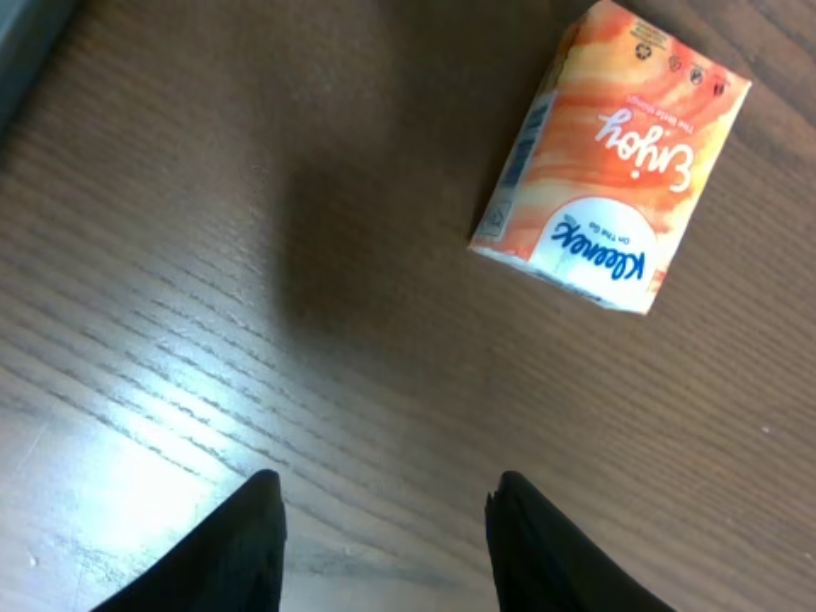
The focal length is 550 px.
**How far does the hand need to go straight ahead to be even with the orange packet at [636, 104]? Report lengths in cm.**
9.0 centimeters

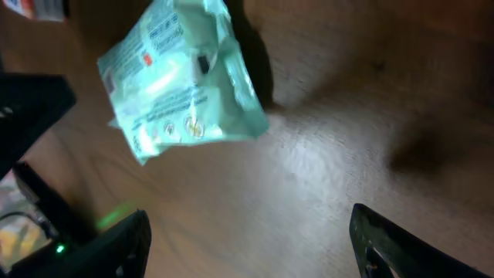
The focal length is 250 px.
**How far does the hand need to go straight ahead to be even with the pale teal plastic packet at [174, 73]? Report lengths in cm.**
4.8 centimeters

